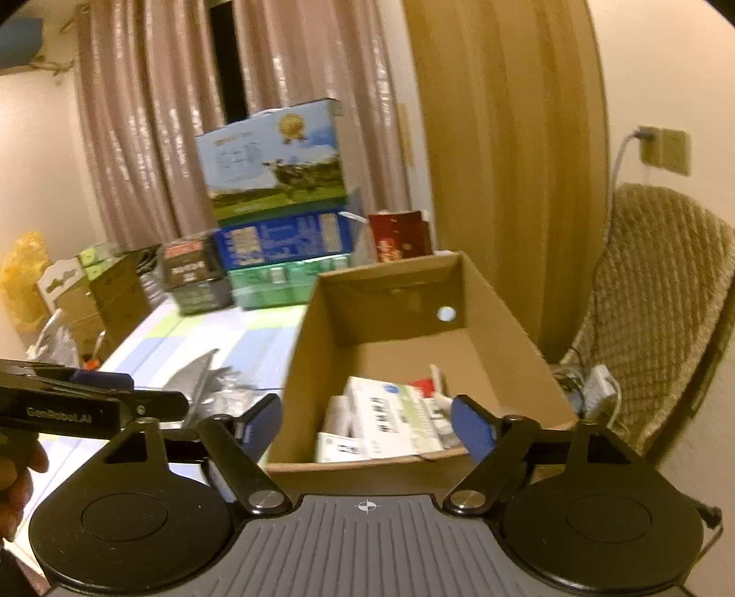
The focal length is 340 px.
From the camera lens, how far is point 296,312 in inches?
26.17

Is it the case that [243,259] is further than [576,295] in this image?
No

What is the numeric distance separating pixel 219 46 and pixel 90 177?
42.01 inches

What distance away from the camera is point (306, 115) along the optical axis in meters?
0.496

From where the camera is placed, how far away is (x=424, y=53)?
22.97 inches

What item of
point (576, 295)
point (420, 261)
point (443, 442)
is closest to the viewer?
point (443, 442)

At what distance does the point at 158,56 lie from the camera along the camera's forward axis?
44.21 inches

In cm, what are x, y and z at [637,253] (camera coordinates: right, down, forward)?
(58.5, -14.0, 56.2)

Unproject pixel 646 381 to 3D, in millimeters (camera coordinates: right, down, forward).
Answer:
(582, 130, 530)

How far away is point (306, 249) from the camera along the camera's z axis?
634mm

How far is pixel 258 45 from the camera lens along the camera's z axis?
118.1 cm

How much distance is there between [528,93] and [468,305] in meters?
0.560

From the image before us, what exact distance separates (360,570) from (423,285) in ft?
1.501

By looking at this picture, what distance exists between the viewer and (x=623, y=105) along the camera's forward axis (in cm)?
51.8

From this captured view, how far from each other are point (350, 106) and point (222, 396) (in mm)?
1366

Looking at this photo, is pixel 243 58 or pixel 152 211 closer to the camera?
pixel 243 58

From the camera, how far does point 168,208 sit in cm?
151.2

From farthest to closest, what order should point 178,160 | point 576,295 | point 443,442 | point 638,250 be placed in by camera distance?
point 178,160
point 576,295
point 638,250
point 443,442

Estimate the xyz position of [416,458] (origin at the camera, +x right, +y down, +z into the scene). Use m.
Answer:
(0.031, 0.084, 0.196)

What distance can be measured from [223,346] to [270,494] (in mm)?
588

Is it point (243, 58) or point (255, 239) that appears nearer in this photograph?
point (255, 239)

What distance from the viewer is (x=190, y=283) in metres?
0.683

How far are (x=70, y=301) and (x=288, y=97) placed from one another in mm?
1286
